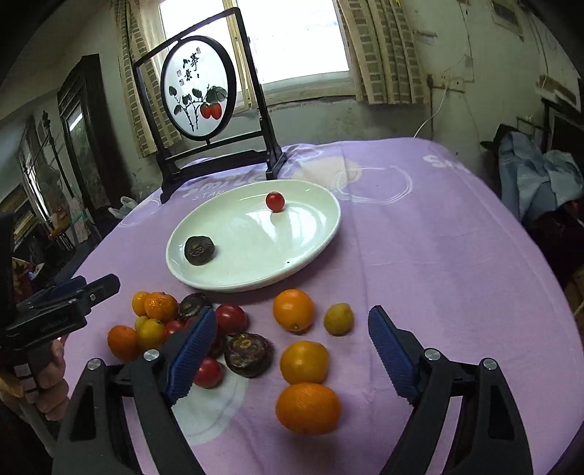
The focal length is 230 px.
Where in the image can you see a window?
(292, 40)

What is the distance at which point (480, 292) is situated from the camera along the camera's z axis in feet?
0.56

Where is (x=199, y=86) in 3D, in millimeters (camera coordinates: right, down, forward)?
(-227, -392, 405)

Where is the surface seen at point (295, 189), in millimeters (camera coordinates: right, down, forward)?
(4, -102, 380)

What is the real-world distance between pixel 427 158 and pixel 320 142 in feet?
2.48

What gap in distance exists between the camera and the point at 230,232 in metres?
0.34

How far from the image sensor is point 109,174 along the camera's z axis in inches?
45.25

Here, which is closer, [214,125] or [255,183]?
[255,183]

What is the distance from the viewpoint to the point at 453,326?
0.513ft

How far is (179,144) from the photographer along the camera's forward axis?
1.16 metres

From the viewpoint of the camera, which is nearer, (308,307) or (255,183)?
(308,307)

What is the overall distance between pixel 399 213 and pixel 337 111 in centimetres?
89.1

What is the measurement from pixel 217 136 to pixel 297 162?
0.84 metres

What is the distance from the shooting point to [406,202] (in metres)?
0.31

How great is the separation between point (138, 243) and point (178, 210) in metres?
0.12

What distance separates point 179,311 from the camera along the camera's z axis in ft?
0.73

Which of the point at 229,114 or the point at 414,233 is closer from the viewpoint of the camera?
the point at 414,233

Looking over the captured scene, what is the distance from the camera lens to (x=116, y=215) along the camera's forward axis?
3.496 ft
